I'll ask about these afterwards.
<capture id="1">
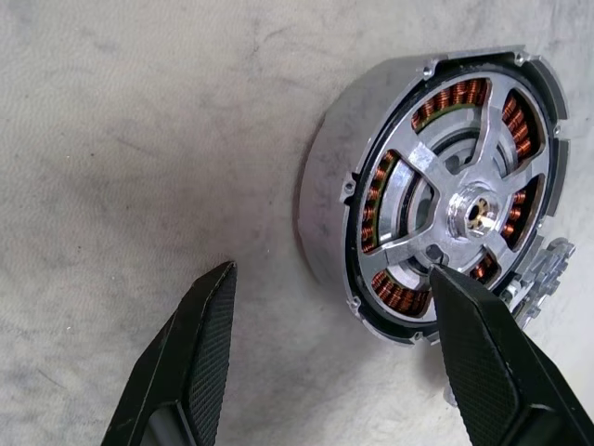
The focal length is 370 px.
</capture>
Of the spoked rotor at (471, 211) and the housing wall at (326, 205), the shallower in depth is the housing wall.
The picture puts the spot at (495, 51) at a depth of 10.8cm.
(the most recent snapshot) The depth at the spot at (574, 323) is 28.0cm.
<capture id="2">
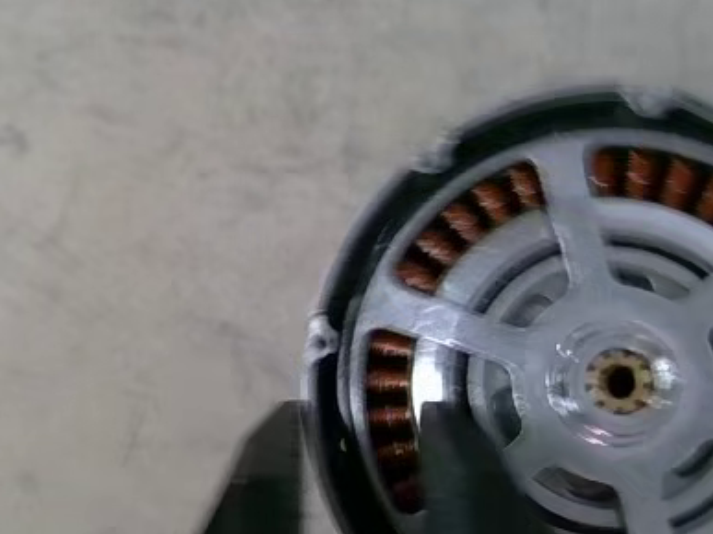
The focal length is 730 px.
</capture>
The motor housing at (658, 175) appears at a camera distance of 10.6cm.
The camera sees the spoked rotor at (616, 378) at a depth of 10.1cm.
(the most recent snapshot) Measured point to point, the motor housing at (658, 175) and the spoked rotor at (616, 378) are 2.9cm apart.
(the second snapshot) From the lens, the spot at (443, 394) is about 10.1cm away.
